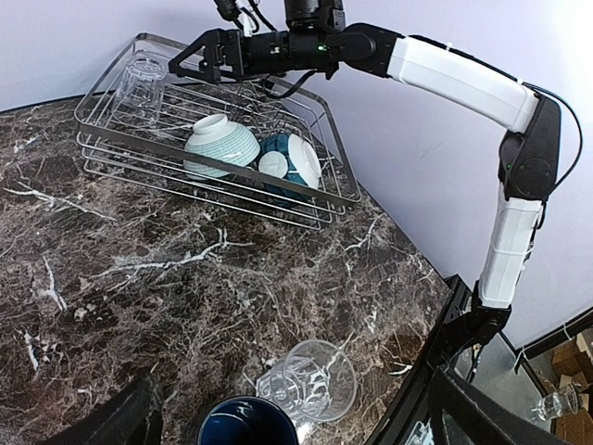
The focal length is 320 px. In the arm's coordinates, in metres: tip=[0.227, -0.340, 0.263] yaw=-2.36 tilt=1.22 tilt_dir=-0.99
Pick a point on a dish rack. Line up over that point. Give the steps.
Dish rack: at (141, 164)
Where the gripper would land: (171, 432)
Error right in the image ≈ -0.123 m
Error up in the image ≈ 0.343 m
Image right, in the arm's axes = (cos(yaw), sin(yaw)) = (cos(-2.36), sin(-2.36)) = (-0.710, -0.704)
Image up, in the arm's axes = (-sin(yaw), cos(yaw)) = (0.704, -0.710)
Move = error right · image right + error up · image up = -0.123 · (-0.710, -0.704) + 0.343 · (0.704, -0.710) = (0.329, -0.157) m
New position = tip + move = (0.227, -0.340) + (0.329, -0.157) = (0.556, -0.497) m
Distance to move = √(0.329² + (-0.157)²) = 0.365 m
Lined up to begin with (within 0.02 m)? 0.365 ≥ 0.02, so no
